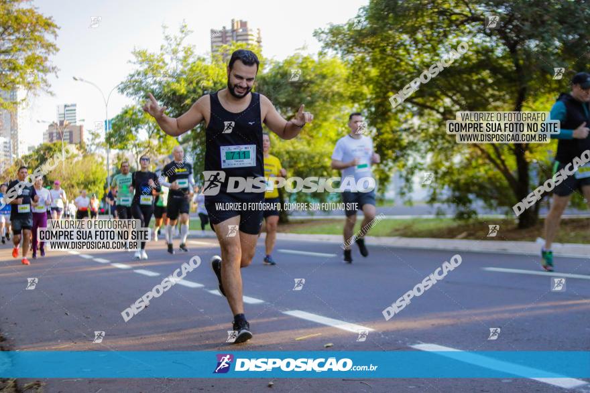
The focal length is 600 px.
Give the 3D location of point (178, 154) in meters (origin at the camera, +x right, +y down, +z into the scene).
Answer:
(-2.26, -0.82, 11.55)

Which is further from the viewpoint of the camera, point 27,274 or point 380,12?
point 380,12

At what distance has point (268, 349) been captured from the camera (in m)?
4.14

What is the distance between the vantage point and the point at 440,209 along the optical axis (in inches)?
579

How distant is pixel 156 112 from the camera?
435 centimetres

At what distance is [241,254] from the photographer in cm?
488

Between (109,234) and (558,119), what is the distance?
33.4 ft

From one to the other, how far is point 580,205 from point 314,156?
11129mm

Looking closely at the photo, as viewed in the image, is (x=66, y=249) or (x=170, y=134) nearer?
(x=170, y=134)

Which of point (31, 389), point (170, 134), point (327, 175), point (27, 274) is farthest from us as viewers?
point (327, 175)

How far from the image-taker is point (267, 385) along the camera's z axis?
3.37 m

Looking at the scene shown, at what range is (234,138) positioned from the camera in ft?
14.9

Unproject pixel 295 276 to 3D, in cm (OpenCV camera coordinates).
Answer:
(0, 111, 820)

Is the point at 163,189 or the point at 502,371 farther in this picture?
the point at 163,189

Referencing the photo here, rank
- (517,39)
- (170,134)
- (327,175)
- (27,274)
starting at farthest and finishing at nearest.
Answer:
(327,175) → (517,39) → (27,274) → (170,134)

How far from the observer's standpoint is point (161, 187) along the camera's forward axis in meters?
13.8

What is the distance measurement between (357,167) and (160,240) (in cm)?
1020

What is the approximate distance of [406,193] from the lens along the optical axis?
1483 centimetres

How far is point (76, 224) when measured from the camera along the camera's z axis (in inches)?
420

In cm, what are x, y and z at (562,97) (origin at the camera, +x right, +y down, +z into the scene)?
(267, -99, 593)

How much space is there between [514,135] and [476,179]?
6.32 feet

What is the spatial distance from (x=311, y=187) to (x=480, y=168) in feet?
32.9

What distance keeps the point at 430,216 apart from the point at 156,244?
7.54 m
